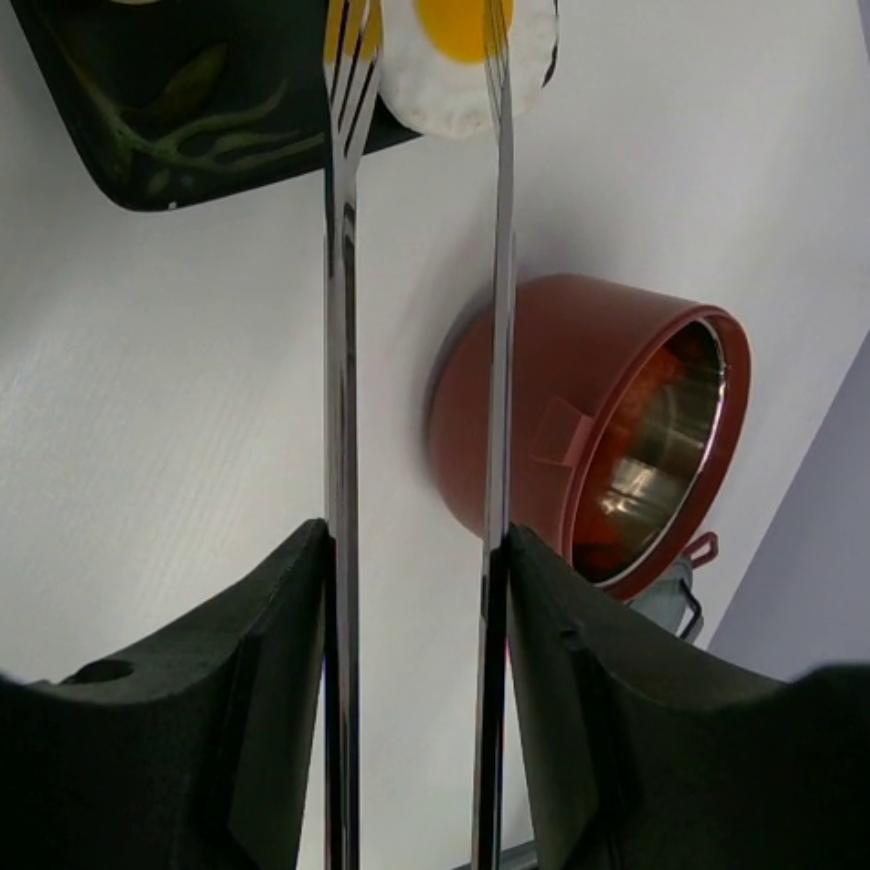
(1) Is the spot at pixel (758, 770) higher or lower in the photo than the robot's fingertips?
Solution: Lower.
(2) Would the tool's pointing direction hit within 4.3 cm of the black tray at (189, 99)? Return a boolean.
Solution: False
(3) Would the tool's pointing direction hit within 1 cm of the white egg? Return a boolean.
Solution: False
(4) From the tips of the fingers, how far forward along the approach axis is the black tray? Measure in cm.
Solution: 12.7 cm.
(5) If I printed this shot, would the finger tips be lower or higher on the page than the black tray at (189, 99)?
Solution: Lower.
